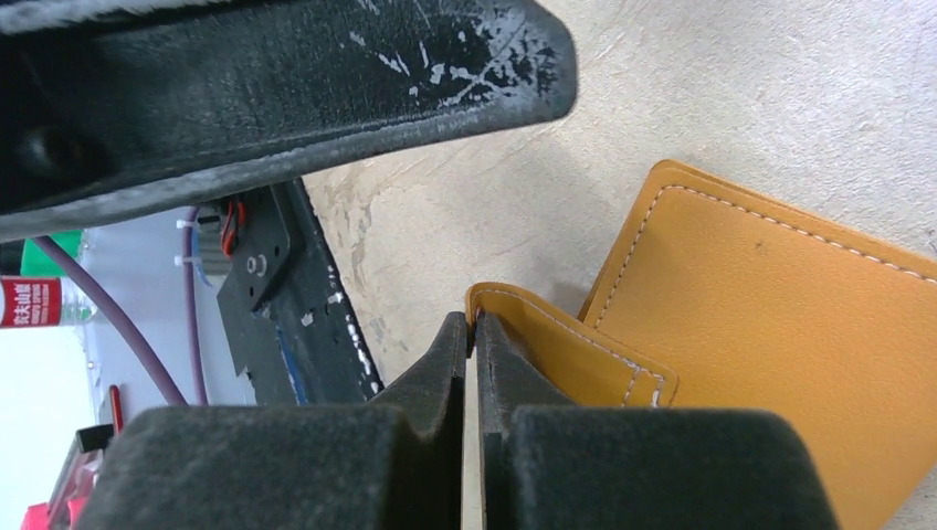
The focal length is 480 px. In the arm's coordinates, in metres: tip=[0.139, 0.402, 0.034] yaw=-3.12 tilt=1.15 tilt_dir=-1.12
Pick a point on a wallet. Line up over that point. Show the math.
Wallet: at (756, 309)
Going straight down, the gripper lands at: (514, 320)
Offset right in the image ≈ 0.074 m
Offset up in the image ≈ 0.002 m
Image right, in the arm's axes = (cos(yaw), sin(yaw)) = (cos(-3.12), sin(-3.12)) = (-1.000, -0.022)
Image up, in the arm's axes = (-sin(yaw), cos(yaw)) = (0.022, -1.000)
Move = offset right * image right + offset up * image up = 0.074 * (-1.000, -0.022) + 0.002 * (0.022, -1.000) = (-0.074, -0.004) m
Target = tip + move = (0.139, 0.402) + (-0.074, -0.004) = (0.065, 0.398) m
Length of the move = sqrt((-0.074)^2 + (-0.004)^2) = 0.074 m
Lined up to begin with (within 0.02 m)? 0.074 >= 0.02, so no
